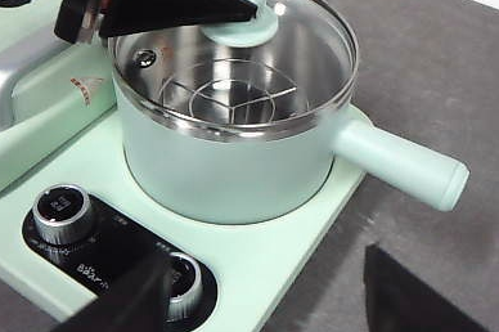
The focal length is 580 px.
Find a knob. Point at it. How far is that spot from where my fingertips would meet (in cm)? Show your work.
Where the fingertips would meet: at (270, 267), depth ≈ 12.3 cm
Knob: at (63, 207), depth ≈ 34.8 cm
Ahead = object depth - fingertip depth = 34.8 - 12.3 = 22.5 cm
Right of the fingertips ≈ -12.2 cm
Down from the fingertips ≈ 1.8 cm
Distance = √(ahead² + right² + down²) = √(22.5² + (-12.2)² + 1.8²) = 25.7 cm
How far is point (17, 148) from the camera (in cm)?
37.2
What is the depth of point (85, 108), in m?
0.413
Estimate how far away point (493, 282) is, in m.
0.426
